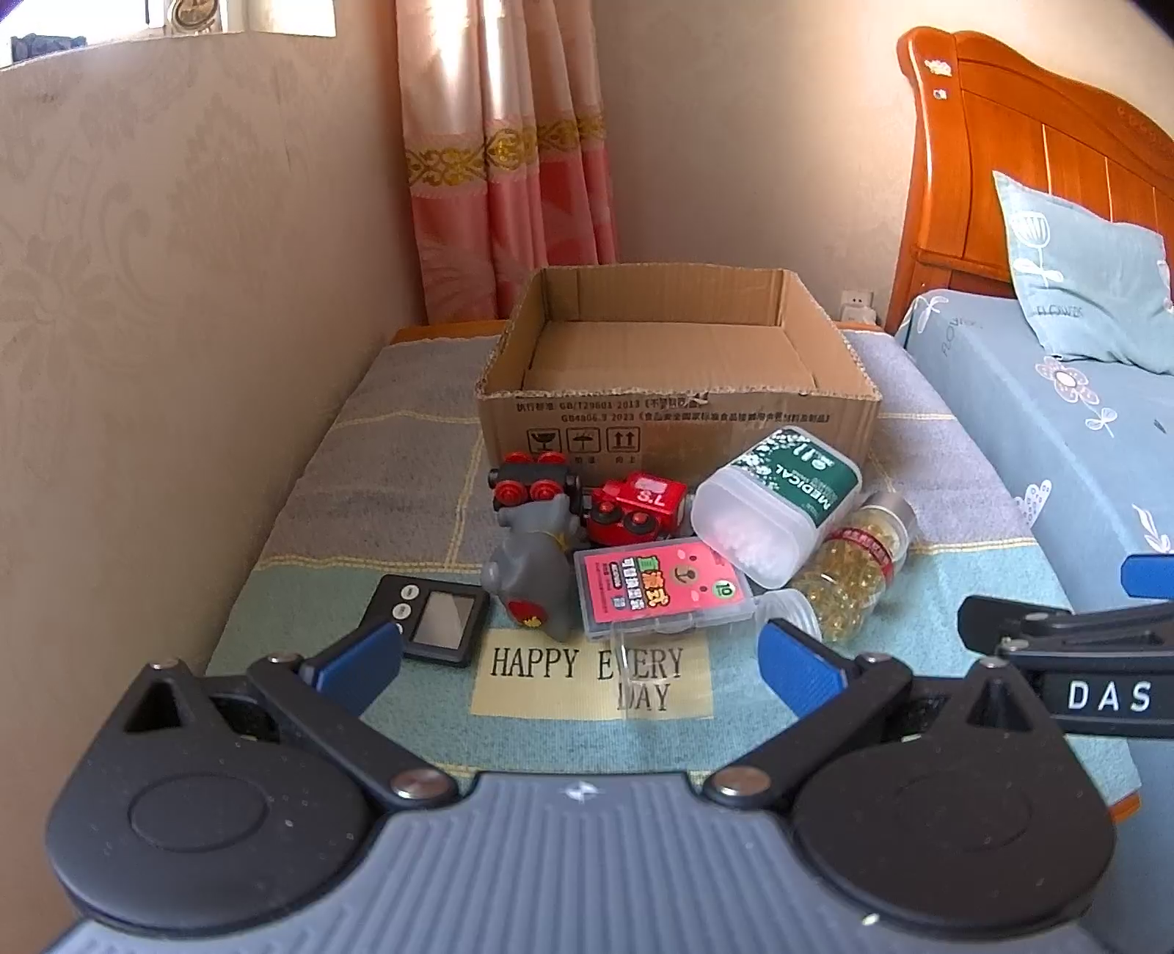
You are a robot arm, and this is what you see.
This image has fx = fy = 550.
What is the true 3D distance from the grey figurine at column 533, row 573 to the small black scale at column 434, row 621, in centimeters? 7.4 cm
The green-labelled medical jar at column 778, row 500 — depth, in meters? 0.263 m
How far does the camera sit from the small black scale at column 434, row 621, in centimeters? 29.2 cm
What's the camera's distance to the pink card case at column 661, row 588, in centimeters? 28.0 cm
